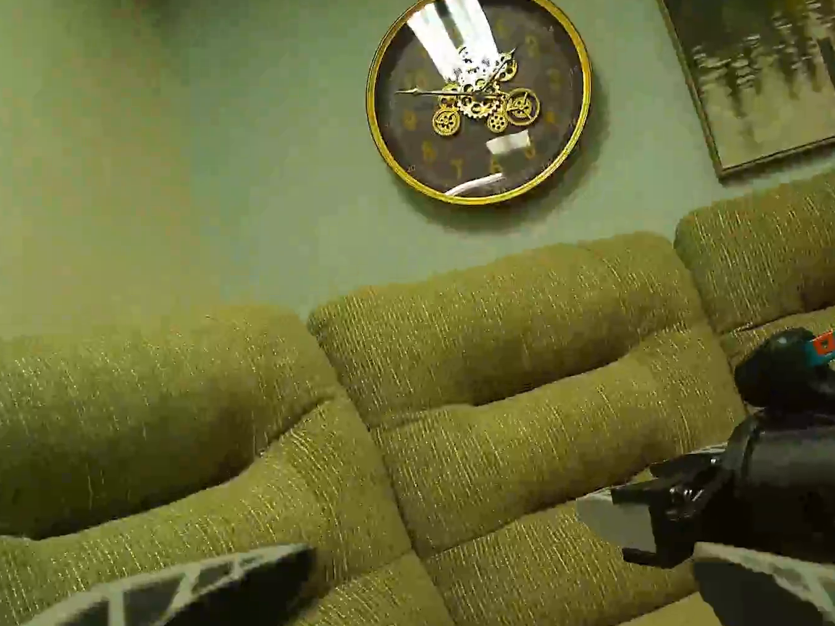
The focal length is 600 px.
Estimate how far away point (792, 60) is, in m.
1.374
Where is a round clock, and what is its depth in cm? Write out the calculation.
Position in the image: (476, 98)
Endpoints: (371, 67), (586, 118)
Span in pixels = √((586 − 371)² + (118 − 67)²) = 221 px
True span ≈ 58.6 cm
Depth = focal length × true span / span in pixels = 600 × 58.6 / 221 = 159.1 cm
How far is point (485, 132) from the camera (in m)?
1.519
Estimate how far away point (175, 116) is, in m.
1.712
